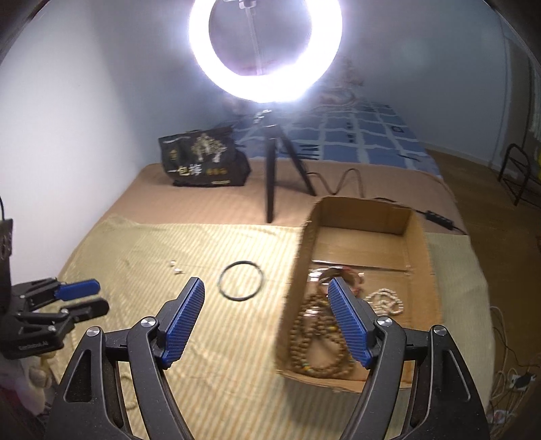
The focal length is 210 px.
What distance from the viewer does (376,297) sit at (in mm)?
238

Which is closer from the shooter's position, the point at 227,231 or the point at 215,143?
the point at 227,231

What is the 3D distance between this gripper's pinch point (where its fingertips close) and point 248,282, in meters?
0.177

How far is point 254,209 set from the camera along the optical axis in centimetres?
42.3

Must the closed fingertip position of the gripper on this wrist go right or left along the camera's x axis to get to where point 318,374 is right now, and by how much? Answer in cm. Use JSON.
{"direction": "right", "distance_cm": 5.5}

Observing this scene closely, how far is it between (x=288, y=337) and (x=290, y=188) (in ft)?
1.075

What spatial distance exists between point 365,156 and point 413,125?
113.7 cm

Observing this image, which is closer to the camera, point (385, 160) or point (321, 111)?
point (385, 160)

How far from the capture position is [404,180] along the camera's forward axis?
0.421 meters

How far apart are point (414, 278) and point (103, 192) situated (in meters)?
0.808

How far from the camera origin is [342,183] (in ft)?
1.443

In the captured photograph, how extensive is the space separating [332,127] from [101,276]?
916mm

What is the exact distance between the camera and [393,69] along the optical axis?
3.000 ft

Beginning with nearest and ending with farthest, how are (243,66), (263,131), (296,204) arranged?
(243,66) → (263,131) → (296,204)

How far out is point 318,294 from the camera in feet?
0.828

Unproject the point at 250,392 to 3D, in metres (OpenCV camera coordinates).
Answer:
(-0.019, 0.193, 0.183)

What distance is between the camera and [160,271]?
13.09 inches

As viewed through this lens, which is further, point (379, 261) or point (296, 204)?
point (296, 204)

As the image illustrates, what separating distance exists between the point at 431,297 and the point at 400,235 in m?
0.146

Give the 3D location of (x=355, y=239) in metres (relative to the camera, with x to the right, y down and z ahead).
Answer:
(0.143, 0.023, 0.314)

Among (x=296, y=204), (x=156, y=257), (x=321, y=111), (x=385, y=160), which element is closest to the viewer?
(x=156, y=257)

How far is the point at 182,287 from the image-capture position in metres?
0.303

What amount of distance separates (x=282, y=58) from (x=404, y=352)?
1.047 ft

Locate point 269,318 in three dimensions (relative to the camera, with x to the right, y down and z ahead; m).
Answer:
(0.005, 0.121, 0.251)

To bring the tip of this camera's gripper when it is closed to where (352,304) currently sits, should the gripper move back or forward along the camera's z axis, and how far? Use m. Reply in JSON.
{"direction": "back", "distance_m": 0.043}

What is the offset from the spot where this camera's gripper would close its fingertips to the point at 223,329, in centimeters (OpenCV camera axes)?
(-5.8, 10.2, 11.8)

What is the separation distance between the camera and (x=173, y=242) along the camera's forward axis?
15.04 inches
